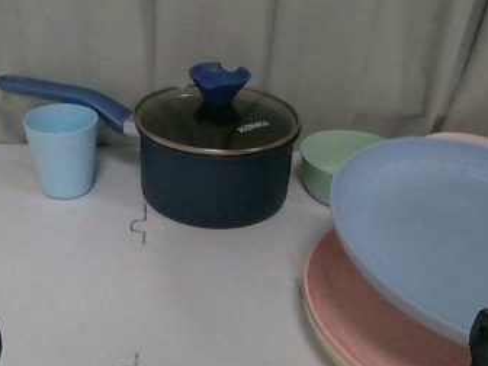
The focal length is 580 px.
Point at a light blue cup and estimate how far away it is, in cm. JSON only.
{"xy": [61, 128], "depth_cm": 62.8}
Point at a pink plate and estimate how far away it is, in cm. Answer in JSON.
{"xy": [404, 363], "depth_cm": 42.3}
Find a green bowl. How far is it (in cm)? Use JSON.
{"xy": [326, 150], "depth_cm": 67.0}
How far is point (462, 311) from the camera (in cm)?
37.7
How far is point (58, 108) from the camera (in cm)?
62.6
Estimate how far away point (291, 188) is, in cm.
64.9
